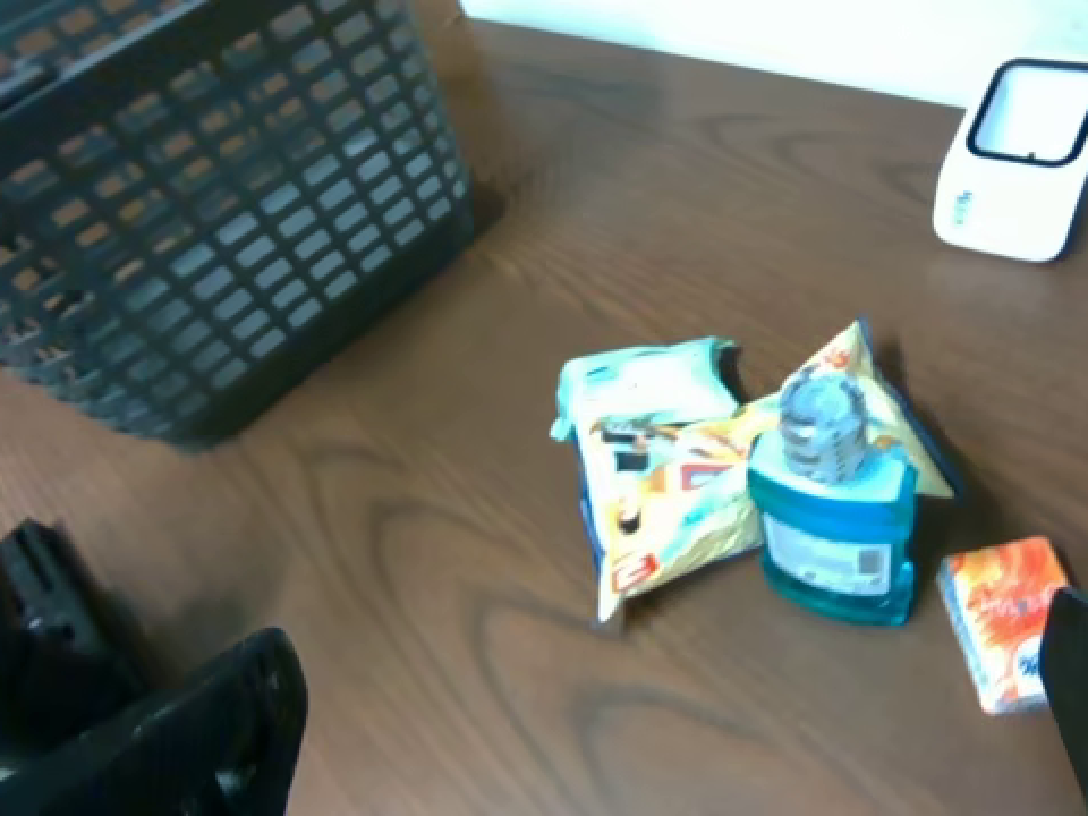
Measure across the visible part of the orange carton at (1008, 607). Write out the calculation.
Real size ≈ 7.2 cm
Edge pixels: (995, 548), (1031, 705)
Size in pixels = sqrt((1031 - 995)^2 + (705 - 548)^2) = 161 px
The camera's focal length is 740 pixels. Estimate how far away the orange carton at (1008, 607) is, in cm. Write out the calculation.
Depth = focal length * real size / size in pixels = 740 * 7.2 / 161 = 33.1 cm
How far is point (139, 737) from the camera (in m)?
0.067
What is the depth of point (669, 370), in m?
0.476
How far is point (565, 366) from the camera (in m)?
0.526
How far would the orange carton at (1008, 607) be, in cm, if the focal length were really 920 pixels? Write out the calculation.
Depth = focal length * real size / size in pixels = 920 * 7.2 / 161 = 41.1 cm
